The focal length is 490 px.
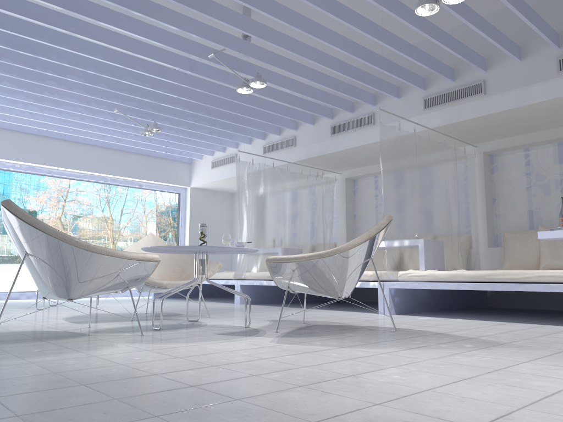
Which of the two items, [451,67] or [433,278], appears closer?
[433,278]

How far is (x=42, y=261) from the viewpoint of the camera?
266 cm

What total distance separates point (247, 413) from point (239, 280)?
4.90m

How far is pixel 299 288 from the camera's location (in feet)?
10.2

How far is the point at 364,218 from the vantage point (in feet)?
24.7

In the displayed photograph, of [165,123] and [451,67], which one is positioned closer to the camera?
[451,67]

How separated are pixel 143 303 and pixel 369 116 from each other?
372 centimetres

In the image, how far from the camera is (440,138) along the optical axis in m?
5.87

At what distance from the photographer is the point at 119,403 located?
1314 millimetres

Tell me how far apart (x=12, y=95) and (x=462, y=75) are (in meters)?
5.20

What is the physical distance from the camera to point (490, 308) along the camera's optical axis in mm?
5497

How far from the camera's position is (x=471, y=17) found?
4.11 m

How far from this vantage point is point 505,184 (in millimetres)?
5988

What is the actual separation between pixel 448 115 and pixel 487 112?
0.43 m

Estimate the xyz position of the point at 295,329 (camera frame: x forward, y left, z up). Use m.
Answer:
(3.17, -0.09, -0.77)

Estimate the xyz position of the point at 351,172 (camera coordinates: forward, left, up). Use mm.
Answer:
(7551, -1086, 592)

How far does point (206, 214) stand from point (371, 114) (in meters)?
4.29

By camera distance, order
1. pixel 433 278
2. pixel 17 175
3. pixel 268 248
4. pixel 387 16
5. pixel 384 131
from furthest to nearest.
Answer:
pixel 17 175, pixel 268 248, pixel 387 16, pixel 384 131, pixel 433 278

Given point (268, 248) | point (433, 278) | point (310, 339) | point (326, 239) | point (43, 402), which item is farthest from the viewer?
point (326, 239)

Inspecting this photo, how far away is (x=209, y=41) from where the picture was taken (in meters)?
4.41

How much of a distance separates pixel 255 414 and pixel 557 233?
3878 millimetres

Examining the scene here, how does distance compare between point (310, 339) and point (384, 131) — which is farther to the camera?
point (384, 131)

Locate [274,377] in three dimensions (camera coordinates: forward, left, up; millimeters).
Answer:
(1668, 24, -569)
